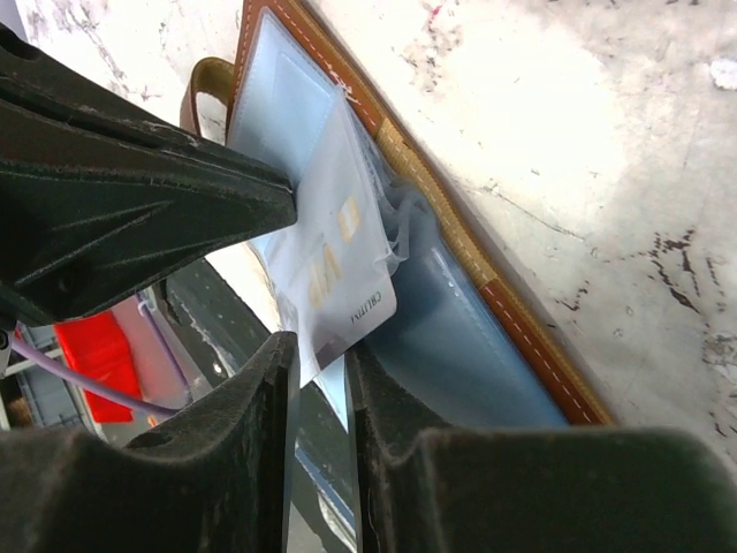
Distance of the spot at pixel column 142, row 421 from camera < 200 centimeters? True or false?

true

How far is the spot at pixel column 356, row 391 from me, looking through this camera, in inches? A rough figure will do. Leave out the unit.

4

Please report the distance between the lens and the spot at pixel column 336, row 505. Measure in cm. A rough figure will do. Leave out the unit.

24

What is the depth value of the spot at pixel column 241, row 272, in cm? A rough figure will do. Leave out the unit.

24

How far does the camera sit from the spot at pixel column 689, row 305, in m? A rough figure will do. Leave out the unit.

0.08

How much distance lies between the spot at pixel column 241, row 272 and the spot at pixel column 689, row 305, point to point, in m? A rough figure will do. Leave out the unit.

0.19

